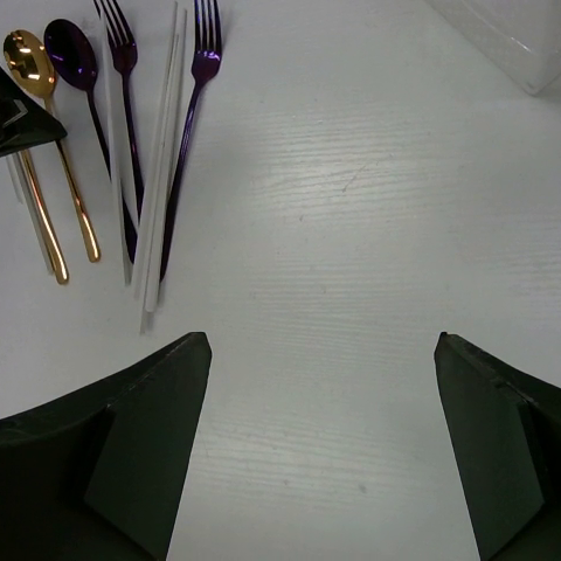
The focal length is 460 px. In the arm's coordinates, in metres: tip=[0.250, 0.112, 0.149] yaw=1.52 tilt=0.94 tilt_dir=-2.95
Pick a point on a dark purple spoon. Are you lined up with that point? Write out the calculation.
Dark purple spoon: at (68, 46)
Where the gripper would land if it went straight down: (399, 320)
Offset right in the picture ≈ -0.253 m
Offset up in the picture ≈ 0.216 m
Picture right, in the arm's axes = (cos(yaw), sin(yaw)) = (cos(1.52), sin(1.52)) = (0.051, 0.999)
Picture up, in the arm's axes = (-sin(yaw), cos(yaw)) = (-0.999, 0.051)
Move = offset right * picture right + offset up * picture up = -0.253 * (0.051, 0.999) + 0.216 * (-0.999, 0.051) = (-0.229, -0.242) m
Target = tip + move = (0.250, 0.112) + (-0.229, -0.242) = (0.021, -0.130) m
Distance to move = sqrt((-0.229)^2 + (-0.242)^2) = 0.333 m
Lined up (within 0.02 m)? 0.333 >= 0.02, so no
